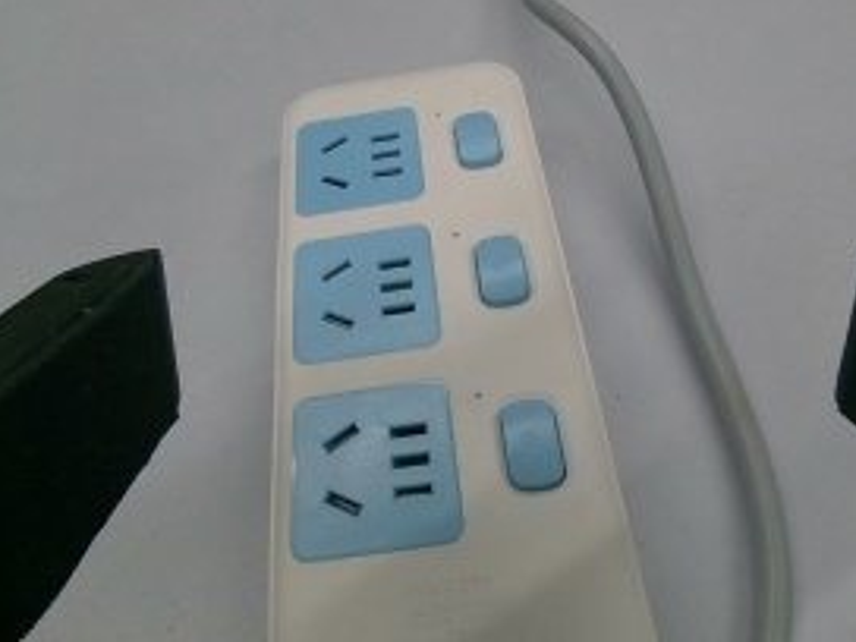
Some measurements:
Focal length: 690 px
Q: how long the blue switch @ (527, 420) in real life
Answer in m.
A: 0.018 m
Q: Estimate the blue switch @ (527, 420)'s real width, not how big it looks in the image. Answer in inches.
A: 0.5 in
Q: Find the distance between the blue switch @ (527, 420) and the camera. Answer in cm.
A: 14.1 cm
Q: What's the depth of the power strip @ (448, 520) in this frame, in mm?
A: 133 mm
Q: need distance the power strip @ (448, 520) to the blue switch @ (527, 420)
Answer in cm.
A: 2.5 cm
